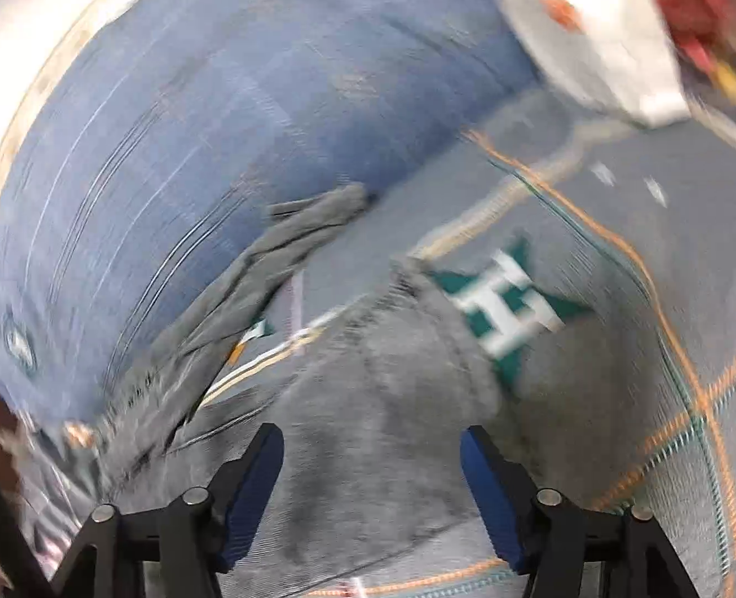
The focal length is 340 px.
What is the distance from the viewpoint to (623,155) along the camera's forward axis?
0.160 m

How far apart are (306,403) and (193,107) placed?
297 mm

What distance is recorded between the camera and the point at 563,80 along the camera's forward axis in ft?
0.756

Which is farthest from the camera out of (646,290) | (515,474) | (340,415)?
(340,415)

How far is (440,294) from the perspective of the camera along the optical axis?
188 mm

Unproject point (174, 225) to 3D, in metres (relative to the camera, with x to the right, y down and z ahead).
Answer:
(-0.210, -0.085, 0.324)

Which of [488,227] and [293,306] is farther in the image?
[293,306]

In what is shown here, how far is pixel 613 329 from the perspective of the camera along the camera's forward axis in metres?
0.126

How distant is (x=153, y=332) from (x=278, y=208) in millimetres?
241

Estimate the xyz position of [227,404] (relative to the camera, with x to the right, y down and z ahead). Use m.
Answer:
(-0.109, 0.080, 0.238)

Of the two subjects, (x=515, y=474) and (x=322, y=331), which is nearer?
(x=515, y=474)

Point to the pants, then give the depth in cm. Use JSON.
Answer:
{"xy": [373, 415], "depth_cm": 16.8}

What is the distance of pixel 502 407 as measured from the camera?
0.140m

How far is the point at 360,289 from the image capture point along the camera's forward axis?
0.220 metres

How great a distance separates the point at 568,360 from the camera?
134 millimetres

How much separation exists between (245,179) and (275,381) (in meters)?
0.211

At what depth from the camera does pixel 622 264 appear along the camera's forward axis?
136 mm

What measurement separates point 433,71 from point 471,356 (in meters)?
0.280

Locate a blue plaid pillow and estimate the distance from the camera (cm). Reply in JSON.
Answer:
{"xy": [197, 116], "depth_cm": 27.0}
